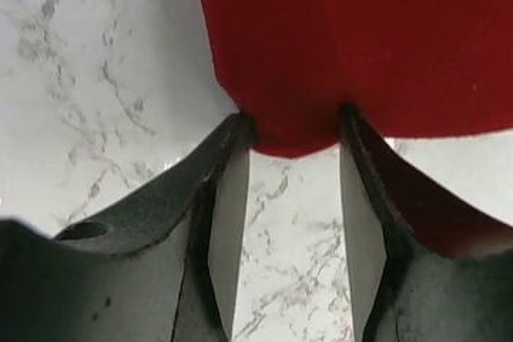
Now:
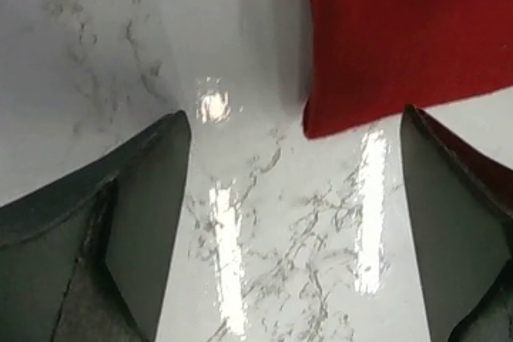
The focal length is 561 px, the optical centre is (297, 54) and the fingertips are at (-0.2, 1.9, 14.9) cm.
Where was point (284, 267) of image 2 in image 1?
[307, 282]
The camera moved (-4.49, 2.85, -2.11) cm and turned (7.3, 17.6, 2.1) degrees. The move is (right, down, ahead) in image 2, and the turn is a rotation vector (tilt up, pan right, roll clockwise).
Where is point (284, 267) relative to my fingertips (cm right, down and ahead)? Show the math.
In image 1: (307, 282)
Lens distortion: small
Without the rotation = (307, 282) rotated by (-7.3, -17.6, -2.1) degrees = (136, 386)
Disparity in x = 136 - 284 = -148 px
Pixels from centre = 136 - 297 = -161 px
Depth = (focal length * move right - pixels from centre * move ahead) / disparity = (561 * (-4.49) - (-161) * (-2.11)) / (-148) = (-2518.89 - 339.71) / (-148) = -2858.6 / (-148) = 19.3 cm
Right of the camera = (x - centre x) * depth / focal length = (284 - 297) * 19.3 / 561 = -0.4 cm
Down from the camera = (y - centre y) * depth / focal length = (267 - 54) * 19.3 / 561 = 7.3 cm
From the fingertips = (right, down, depth) - fingertips = (-0.4, 7.3, 19.3) - (-0.2, 1.9, 14.9) = (-0.2, 5.4, 4.4) cm
Between the fingers? no
